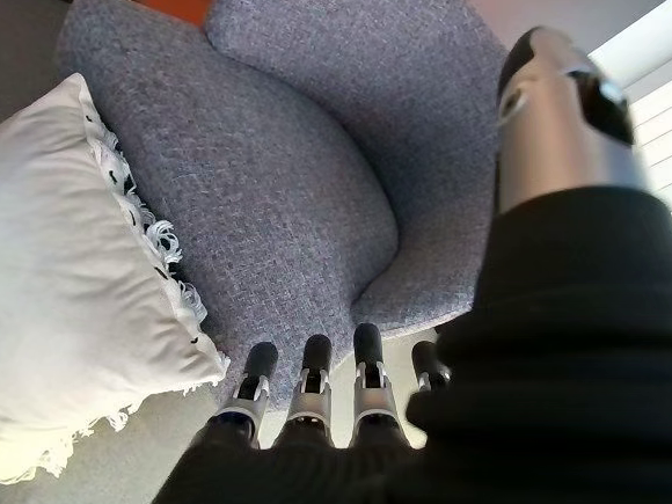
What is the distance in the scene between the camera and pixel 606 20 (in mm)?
745

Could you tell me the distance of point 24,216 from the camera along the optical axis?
340 millimetres

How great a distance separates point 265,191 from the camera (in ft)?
1.61

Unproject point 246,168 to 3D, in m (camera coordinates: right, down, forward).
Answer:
(-0.123, -0.114, 0.482)

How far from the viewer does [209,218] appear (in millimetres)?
417

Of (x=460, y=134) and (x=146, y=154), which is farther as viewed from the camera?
(x=460, y=134)

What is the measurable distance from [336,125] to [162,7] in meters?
0.71

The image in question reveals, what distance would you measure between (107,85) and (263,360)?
465 millimetres

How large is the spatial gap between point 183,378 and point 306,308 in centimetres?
16.5

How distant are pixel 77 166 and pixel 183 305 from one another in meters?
0.18

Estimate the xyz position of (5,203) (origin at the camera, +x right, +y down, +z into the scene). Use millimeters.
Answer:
(-321, -47, 341)

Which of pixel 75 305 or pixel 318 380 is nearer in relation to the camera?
pixel 318 380

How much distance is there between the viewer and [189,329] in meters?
0.38

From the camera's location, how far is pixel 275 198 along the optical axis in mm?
498

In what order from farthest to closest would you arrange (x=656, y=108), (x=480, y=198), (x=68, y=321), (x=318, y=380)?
(x=656, y=108) > (x=480, y=198) > (x=68, y=321) > (x=318, y=380)

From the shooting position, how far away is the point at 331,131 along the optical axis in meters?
0.75

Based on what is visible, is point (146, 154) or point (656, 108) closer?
point (146, 154)

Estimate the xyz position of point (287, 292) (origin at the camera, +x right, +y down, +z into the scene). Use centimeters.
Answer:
(-6.2, 5.2, 44.7)

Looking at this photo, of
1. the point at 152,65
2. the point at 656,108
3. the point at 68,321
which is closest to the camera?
the point at 68,321

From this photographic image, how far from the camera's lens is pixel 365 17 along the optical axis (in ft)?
2.17

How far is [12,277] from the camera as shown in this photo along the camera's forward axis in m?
0.33

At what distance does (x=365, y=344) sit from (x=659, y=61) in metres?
1.38

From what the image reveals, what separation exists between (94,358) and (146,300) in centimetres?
6.8
